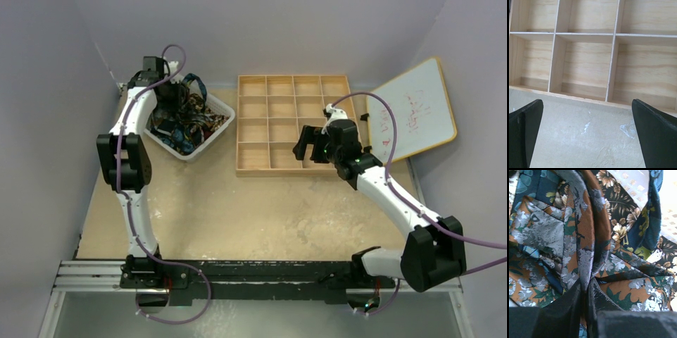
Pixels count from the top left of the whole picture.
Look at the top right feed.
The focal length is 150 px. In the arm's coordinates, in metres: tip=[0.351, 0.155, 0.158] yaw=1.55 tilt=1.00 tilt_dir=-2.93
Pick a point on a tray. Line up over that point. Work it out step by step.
Tray: pixel (584, 67)
Going straight down, the gripper lands at: (609, 99)
Gap right in the image: about -0.058 m
Gap up in the image: about 0.064 m
Image right, in the arm's axes = (cos(yaw), sin(yaw)) = (cos(1.55), sin(1.55)) = (0.021, 1.000)
Image up, in the arm's axes = (-sin(yaw), cos(yaw)) = (-1.000, 0.021)
Move = gap right * image right + gap up * image up = -0.058 * (0.021, 1.000) + 0.064 * (-1.000, 0.021) = (-0.065, -0.057) m
Target = tip + move = (0.351, 0.155) + (-0.065, -0.057) = (0.286, 0.098) m
Distance to move = sqrt((-0.065)^2 + (-0.057)^2) = 0.086 m
Lined up already (within 0.02 m)? 0.086 >= 0.02, so no
